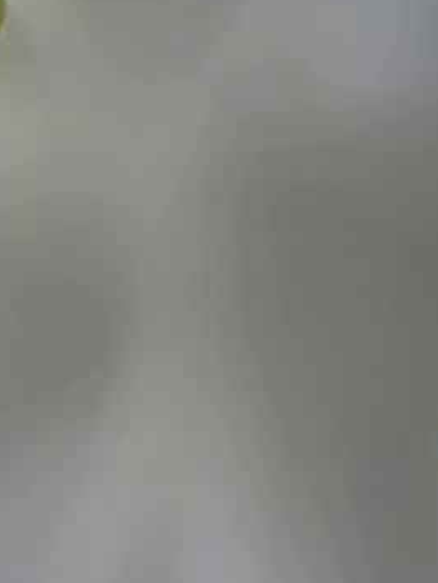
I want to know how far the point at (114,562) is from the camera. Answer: It's 0.384 m away.
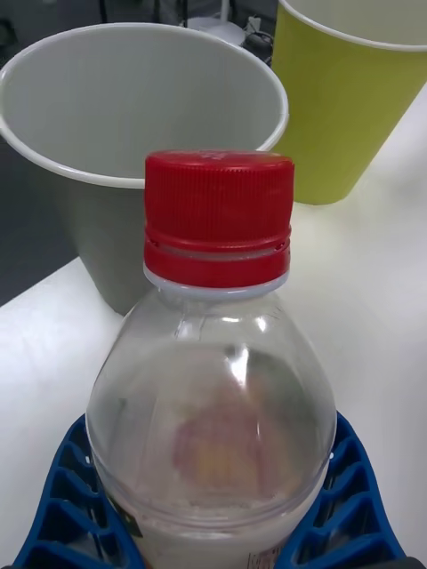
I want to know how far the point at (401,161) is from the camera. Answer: It's 0.612 m away.
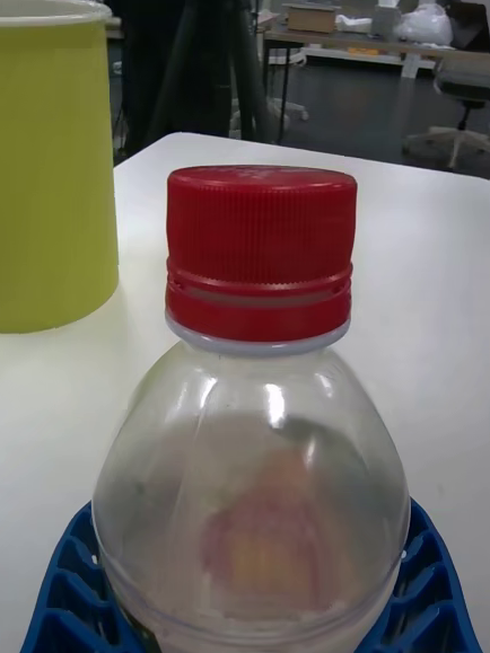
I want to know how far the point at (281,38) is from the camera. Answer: It's 2.282 m away.
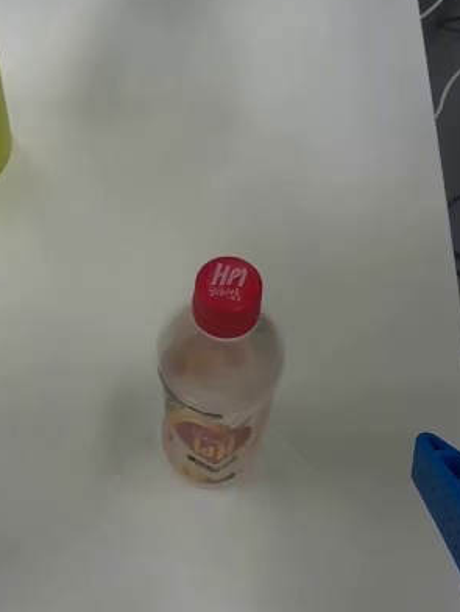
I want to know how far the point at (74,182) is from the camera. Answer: It's 0.570 m away.
